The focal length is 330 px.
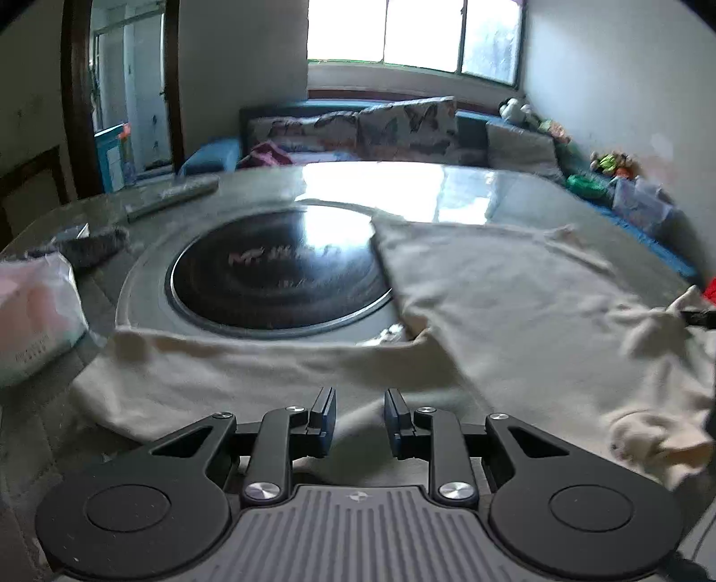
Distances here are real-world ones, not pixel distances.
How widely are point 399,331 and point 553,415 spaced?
12.2cm

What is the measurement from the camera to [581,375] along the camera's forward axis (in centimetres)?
20.1

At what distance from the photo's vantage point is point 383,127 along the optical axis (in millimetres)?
1682

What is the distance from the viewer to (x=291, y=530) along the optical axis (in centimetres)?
5.1

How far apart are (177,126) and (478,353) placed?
6.992 ft

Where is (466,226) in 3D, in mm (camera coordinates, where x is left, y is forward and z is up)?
(-128, 379, 108)

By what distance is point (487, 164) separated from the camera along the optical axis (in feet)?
6.488

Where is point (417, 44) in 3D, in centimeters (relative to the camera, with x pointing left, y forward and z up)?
(-47.9, 209.1, 228.9)

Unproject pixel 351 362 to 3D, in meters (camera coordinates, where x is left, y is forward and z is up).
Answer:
(0.005, 0.208, -0.030)

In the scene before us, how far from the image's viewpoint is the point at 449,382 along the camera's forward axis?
19.4 centimetres

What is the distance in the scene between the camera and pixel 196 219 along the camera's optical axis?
38.1cm

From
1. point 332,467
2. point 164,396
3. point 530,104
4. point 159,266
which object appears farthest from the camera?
point 530,104

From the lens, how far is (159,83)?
2602 millimetres

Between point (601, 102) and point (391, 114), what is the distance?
1.682 meters

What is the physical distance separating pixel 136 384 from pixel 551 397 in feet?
0.878

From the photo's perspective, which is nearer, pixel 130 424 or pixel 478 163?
pixel 130 424

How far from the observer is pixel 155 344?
201 mm

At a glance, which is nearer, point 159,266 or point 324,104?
point 159,266

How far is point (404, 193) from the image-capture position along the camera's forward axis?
0.470 metres

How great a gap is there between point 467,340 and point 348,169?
44.0 centimetres

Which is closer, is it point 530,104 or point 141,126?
point 530,104

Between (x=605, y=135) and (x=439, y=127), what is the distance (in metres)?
1.352

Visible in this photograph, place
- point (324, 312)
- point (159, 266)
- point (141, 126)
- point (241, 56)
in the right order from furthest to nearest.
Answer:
1. point (141, 126)
2. point (241, 56)
3. point (159, 266)
4. point (324, 312)
